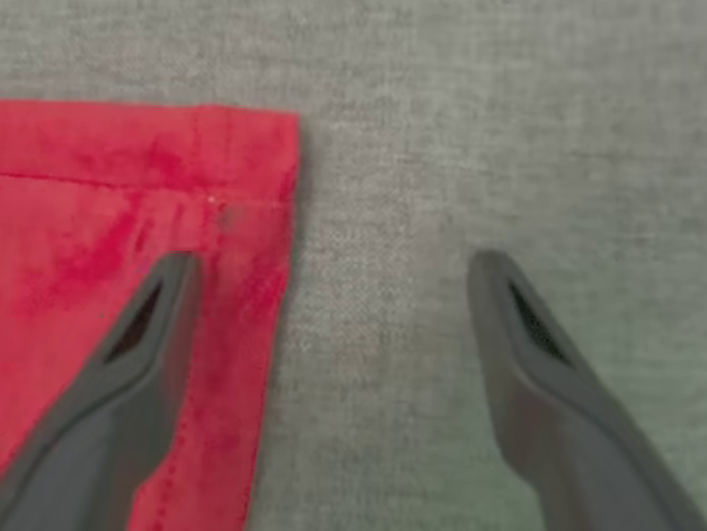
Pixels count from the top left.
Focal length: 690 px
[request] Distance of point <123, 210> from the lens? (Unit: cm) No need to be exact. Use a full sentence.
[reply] From where the picture was taken, point <123, 210> is about 12 centimetres away.
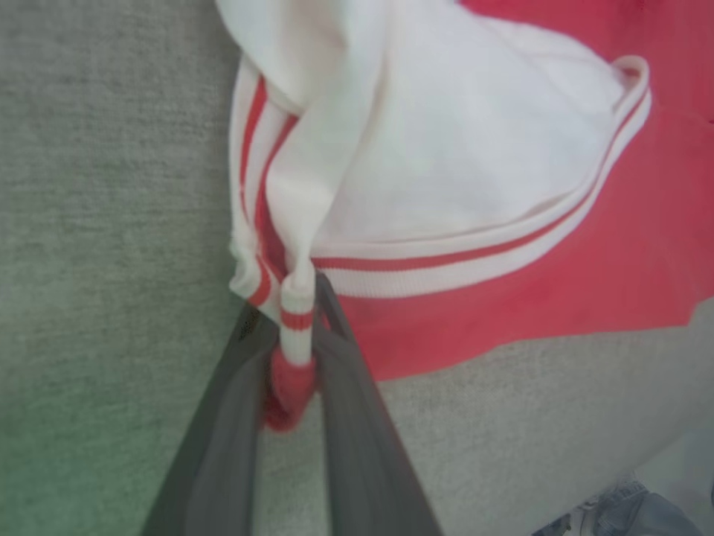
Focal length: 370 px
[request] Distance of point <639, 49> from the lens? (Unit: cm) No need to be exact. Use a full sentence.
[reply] From where the picture was taken, point <639, 49> is about 13 centimetres away.
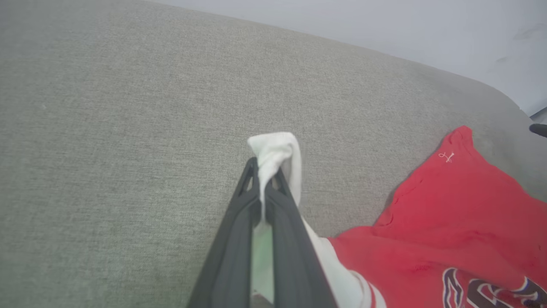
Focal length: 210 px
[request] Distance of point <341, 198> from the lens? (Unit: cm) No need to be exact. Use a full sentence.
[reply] From where the picture was taken, point <341, 198> is about 20 centimetres away.
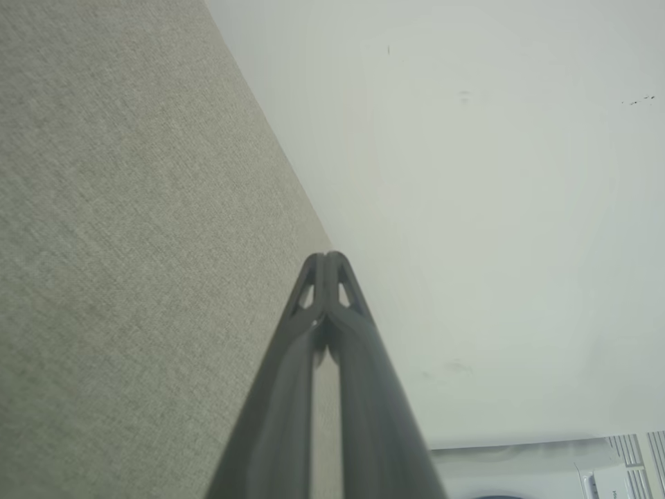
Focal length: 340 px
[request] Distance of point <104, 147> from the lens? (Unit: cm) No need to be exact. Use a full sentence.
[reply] From where the picture was taken, point <104, 147> is about 18 centimetres away.
